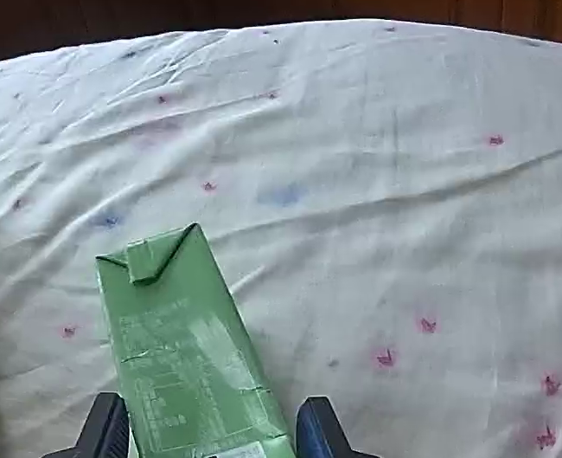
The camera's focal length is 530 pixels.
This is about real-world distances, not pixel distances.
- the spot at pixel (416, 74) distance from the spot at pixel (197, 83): 12.0 cm.
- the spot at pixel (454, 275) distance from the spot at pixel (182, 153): 13.6 cm.
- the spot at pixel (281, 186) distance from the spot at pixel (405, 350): 9.0 cm.
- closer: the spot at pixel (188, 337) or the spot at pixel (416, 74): The spot at pixel (188, 337).
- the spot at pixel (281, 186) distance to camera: 22.1 cm.
